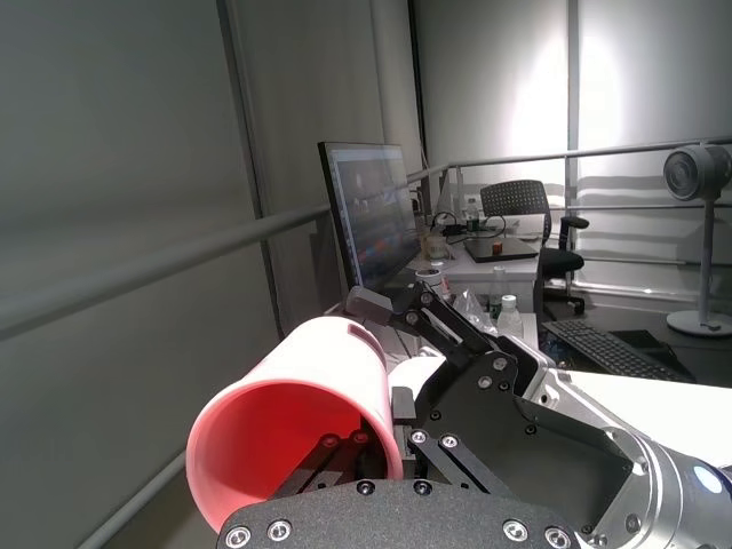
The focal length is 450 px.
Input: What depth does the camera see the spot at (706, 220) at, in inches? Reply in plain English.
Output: Along the camera's viewing axis, the spot at (706, 220) is 90.6 inches out.
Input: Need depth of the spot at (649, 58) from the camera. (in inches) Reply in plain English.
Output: In this image, the depth of the spot at (649, 58) is roughly 96.6 inches.
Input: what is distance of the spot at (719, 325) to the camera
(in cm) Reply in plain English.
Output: The depth of the spot at (719, 325) is 241.1 centimeters.
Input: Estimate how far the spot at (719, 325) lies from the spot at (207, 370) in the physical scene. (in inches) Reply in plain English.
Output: The distance separating the spot at (207, 370) and the spot at (719, 325) is roughly 104.9 inches.
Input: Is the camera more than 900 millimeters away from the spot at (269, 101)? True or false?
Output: True
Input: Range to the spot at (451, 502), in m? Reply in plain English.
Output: In this image, the depth of the spot at (451, 502) is roughly 0.091 meters.
